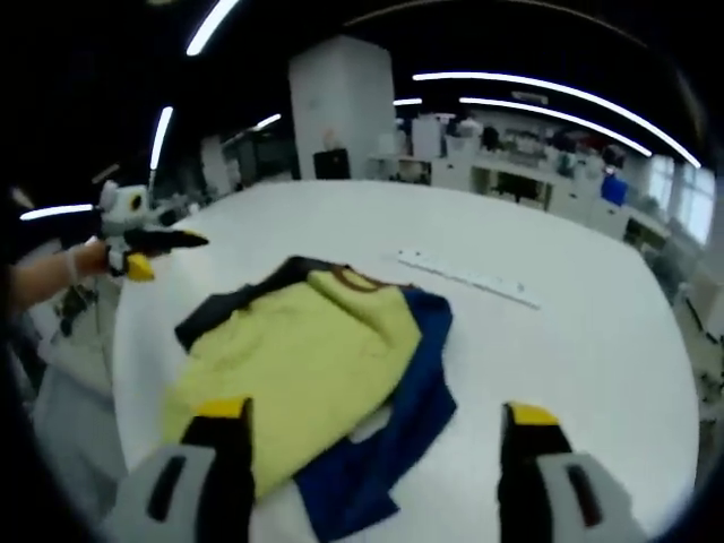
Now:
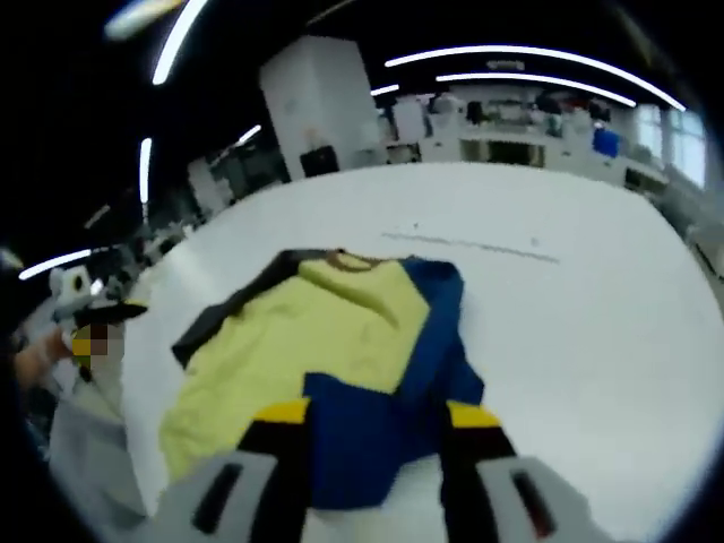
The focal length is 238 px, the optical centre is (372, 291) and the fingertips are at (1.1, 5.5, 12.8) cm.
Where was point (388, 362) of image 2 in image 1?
[381, 377]
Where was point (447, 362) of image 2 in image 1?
[432, 385]
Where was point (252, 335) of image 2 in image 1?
[259, 332]
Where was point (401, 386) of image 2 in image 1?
[392, 399]
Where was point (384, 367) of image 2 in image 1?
[376, 381]
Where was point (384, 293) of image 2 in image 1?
[383, 315]
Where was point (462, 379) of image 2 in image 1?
[441, 399]
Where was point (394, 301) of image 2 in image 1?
[391, 324]
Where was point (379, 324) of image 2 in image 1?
[376, 342]
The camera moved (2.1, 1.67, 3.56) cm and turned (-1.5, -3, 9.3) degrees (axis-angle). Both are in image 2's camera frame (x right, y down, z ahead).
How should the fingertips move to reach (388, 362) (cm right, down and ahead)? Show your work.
Match in image 1: (381, 377)
Lens distortion: small
Without the rotation = (381, 377) rotated by (1.5, 3, -9.3) degrees = (407, 367)
Parallax in x = 407 - 388 = 19 px
Pixels from centre = 407 - 372 = 35 px
Depth = (focal length × move right - pixels from centre × move ahead) / parallax = (238 × 2.1 - 35 × 3.56) / 19 = (499.8 - 124.6) / 19 = 375.2 / 19 = 19.7 cm
Right of the camera ≈ 1.4 cm
Down from the camera ≈ 6.1 cm
From the fingertips = (right, down, depth) - fingertips = (1.4, 6.1, 19.7) - (1.1, 5.5, 12.8) = (0.3, 0.6, 6.9) cm
Would the fingertips close on that exact spot? no
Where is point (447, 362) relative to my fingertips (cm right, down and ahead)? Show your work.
Match in image 1: (432, 385)
Lens distortion: too large to triangulate
Depth ≈ 15.7 cm
Right of the camera ≈ 5.3 cm
Down from the camera ≈ 5.1 cm
From the fingertips = (right, down, depth) - fingertips = (5.3, 5.1, 15.7) - (1.1, 5.5, 12.8) = (4.2, -0.4, 2.9) cm
Would the fingertips close on that exact spot? no
